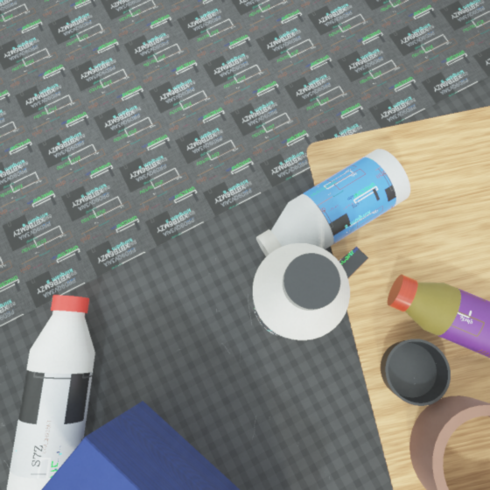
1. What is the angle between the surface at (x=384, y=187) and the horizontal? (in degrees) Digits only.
24
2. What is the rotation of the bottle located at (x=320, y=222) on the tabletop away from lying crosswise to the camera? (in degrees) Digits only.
32
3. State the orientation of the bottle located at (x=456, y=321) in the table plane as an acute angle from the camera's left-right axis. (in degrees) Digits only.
24
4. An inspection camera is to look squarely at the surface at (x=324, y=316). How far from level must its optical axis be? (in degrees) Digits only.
28
